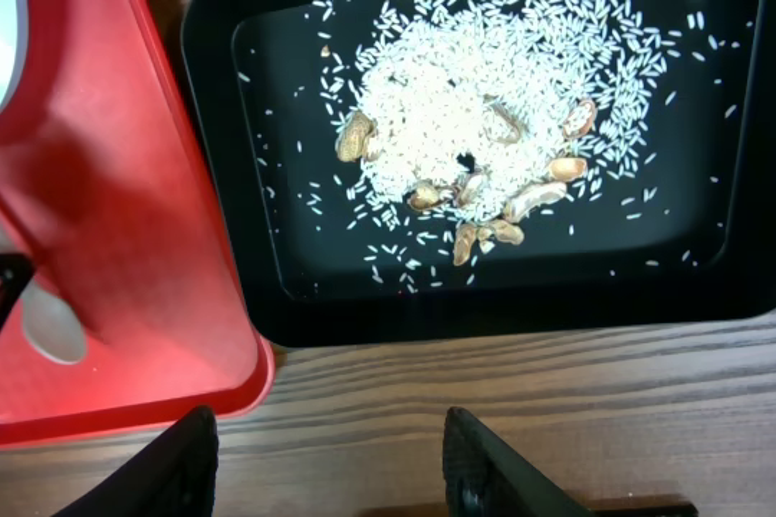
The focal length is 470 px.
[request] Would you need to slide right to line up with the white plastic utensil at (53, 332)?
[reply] nope
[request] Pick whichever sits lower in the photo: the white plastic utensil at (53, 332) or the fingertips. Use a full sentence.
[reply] The fingertips are lower in the photo.
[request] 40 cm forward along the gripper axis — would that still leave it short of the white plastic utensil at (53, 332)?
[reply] nope
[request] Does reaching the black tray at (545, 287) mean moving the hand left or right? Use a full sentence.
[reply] To reach the black tray, the hand has to go right.
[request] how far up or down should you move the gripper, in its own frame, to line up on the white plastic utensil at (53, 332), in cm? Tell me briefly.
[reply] Go 11.1 cm down.
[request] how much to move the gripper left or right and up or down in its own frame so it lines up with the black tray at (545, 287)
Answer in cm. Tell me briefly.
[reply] You'd move 12.3 cm right and 5.5 cm down.
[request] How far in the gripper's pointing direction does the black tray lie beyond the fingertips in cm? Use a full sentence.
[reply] The along-axis distance from the fingertips to the black tray works out to 16.3 cm.
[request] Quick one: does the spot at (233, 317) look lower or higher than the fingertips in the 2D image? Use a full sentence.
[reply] In the 2D image, the spot at (233, 317) appears higher than the fingertips.
